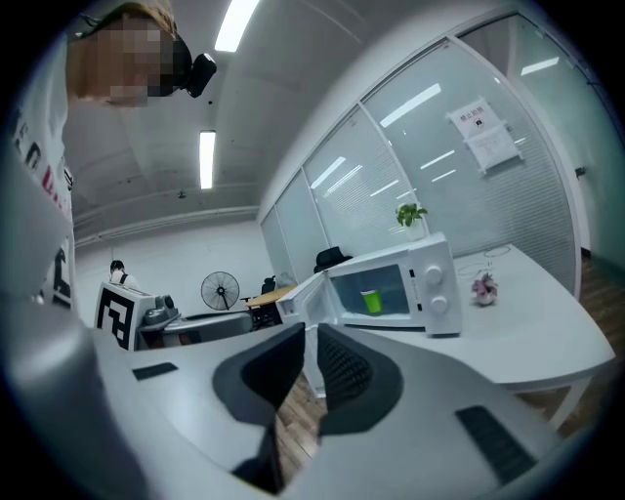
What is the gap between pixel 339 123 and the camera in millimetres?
1302

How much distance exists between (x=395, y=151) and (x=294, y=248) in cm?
199.6

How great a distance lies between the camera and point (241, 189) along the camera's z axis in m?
3.309

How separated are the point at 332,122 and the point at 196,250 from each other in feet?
11.857

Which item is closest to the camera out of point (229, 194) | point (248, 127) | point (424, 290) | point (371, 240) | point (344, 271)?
point (424, 290)

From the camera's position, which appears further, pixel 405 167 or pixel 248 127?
pixel 248 127

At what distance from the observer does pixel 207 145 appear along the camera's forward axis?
4.651 ft

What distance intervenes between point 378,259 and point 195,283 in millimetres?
3703

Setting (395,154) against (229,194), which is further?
(229,194)

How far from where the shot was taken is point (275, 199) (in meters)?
2.688

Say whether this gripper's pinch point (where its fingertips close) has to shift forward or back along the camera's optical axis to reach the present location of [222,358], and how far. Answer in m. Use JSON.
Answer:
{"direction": "back", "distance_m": 0.053}

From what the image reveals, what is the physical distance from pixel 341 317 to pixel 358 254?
1.034 metres

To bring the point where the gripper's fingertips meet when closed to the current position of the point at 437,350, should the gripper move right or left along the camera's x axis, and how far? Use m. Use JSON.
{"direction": "right", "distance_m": 0.306}

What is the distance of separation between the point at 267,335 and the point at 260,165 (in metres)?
3.707

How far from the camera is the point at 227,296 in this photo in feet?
9.215

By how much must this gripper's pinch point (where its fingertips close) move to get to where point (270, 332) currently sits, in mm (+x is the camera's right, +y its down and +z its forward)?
(-24, 2, -16)

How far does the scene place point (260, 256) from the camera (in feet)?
11.520

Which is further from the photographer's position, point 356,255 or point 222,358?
point 356,255

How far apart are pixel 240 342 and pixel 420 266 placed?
388mm

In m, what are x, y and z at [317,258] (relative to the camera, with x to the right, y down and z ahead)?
(0.023, 0.077, 1.731)

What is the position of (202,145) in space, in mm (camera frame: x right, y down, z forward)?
(-1469, -1374, 1377)

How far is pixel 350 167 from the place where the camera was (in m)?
1.373

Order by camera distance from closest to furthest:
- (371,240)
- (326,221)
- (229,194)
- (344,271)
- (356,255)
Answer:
(344,271) → (371,240) → (356,255) → (326,221) → (229,194)

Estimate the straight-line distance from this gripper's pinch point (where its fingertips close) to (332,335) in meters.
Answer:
0.024

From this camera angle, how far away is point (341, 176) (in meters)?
1.484

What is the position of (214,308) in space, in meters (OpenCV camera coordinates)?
(-2.140, 1.188, 2.630)

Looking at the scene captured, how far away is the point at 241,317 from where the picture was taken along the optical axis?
16.0 cm
